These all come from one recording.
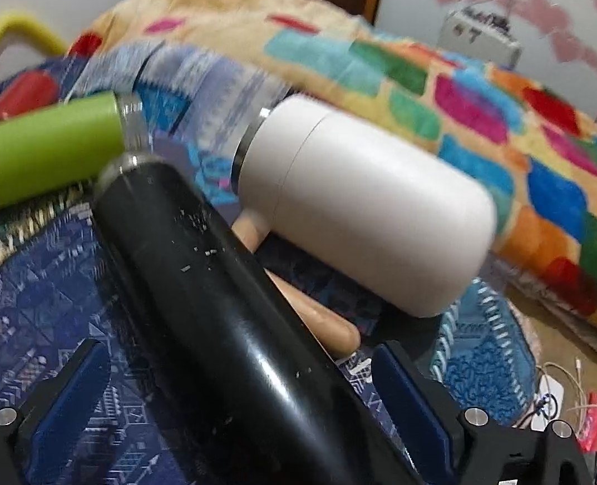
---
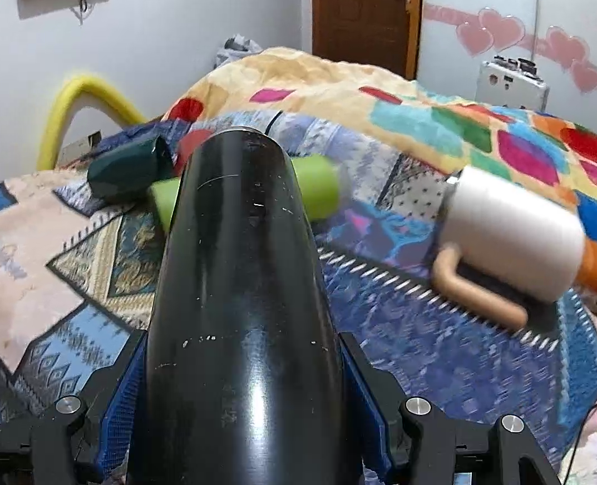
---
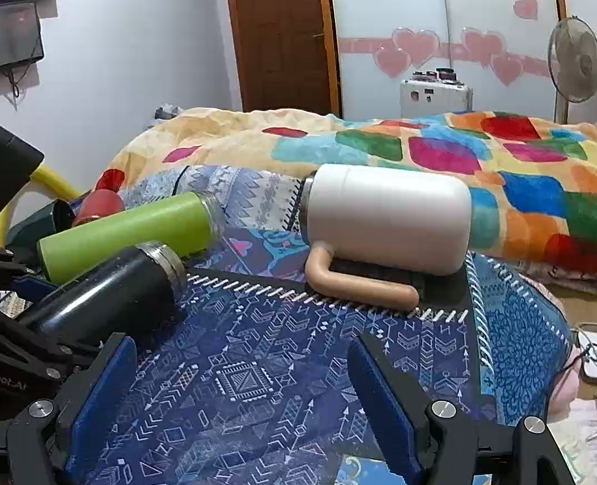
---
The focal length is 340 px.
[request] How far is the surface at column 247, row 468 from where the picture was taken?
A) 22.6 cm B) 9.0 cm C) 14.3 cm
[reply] C) 14.3 cm
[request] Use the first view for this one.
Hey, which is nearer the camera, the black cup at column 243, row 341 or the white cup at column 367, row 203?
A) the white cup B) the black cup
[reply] B) the black cup
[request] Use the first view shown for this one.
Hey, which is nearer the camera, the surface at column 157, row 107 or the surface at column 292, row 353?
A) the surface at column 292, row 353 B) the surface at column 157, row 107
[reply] A) the surface at column 292, row 353
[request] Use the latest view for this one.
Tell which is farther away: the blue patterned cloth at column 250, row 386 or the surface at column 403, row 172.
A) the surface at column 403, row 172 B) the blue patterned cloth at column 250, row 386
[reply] A) the surface at column 403, row 172
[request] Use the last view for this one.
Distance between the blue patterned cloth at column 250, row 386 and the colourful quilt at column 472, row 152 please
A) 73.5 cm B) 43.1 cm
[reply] A) 73.5 cm
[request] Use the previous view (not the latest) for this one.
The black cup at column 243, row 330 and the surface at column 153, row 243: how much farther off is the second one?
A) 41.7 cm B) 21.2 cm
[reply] B) 21.2 cm
